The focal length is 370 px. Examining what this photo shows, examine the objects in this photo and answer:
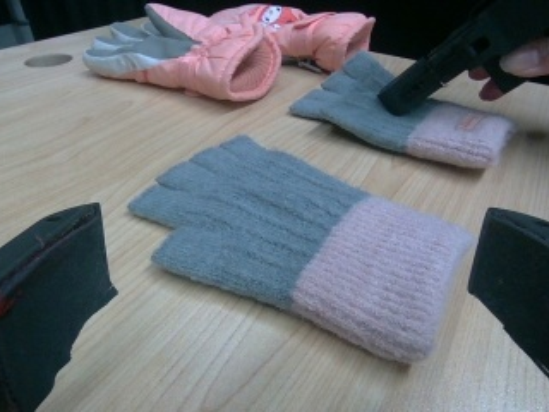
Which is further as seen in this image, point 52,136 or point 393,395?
point 52,136

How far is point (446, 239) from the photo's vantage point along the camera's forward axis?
161 mm

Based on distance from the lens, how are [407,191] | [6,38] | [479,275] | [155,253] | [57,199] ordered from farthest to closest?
[6,38] → [407,191] → [57,199] → [155,253] → [479,275]

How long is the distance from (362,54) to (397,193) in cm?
17.5

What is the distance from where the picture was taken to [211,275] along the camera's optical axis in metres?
0.158

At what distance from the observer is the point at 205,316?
150mm

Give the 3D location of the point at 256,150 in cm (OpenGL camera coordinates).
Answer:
(-1.2, 3.6, -23.9)

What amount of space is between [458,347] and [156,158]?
198mm

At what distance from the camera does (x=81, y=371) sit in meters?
0.129

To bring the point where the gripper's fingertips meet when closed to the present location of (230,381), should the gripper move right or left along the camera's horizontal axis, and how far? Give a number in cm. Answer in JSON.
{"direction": "left", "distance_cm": 1.9}

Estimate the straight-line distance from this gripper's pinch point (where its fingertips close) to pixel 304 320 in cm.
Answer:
5.5

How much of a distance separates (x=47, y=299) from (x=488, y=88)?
0.311 meters

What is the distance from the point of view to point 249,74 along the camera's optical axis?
1.060ft

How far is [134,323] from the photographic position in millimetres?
146

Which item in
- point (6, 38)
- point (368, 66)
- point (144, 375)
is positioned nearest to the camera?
point (144, 375)

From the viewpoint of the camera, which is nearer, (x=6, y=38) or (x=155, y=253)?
(x=155, y=253)

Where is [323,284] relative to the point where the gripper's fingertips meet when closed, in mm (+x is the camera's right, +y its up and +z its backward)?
(16, -23, -33)

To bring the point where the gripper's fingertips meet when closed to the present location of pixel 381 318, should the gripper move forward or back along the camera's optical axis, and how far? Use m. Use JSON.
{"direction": "forward", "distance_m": 0.022}

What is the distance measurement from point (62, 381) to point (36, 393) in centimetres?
7.6

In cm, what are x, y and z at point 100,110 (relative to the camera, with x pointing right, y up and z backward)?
(-14.5, 7.9, -30.1)

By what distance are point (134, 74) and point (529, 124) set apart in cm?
34.1

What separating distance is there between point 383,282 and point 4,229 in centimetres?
18.7

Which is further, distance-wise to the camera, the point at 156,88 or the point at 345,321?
the point at 156,88

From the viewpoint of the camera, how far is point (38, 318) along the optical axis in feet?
0.206

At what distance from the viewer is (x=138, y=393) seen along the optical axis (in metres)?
0.124

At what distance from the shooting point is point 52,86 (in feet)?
1.118

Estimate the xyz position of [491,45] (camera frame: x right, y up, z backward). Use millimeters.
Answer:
(127, 94, -224)
